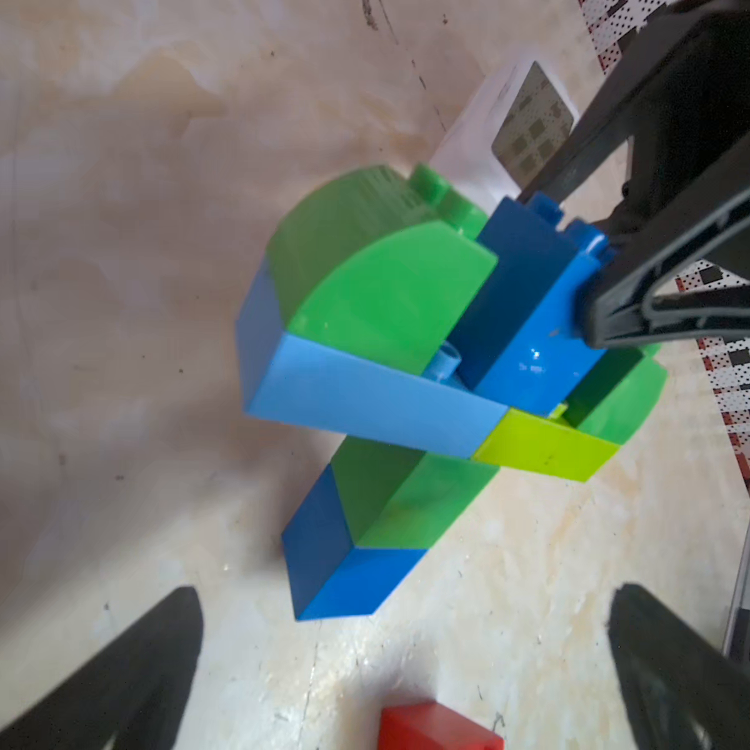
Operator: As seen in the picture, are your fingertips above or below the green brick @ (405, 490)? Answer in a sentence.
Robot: The fingertips appear below the green brick @ (405, 490) in the picture.
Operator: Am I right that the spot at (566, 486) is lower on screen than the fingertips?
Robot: No.
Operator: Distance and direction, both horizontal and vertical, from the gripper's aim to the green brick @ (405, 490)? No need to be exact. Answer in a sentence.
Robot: Aiming the tool tip at the green brick @ (405, 490) without moving forward requires 0 centimeters to the right and 1 centimeter up.
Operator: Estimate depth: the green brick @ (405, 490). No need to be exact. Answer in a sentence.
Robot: The z-distance from the camera to the green brick @ (405, 490) is 11 centimeters.
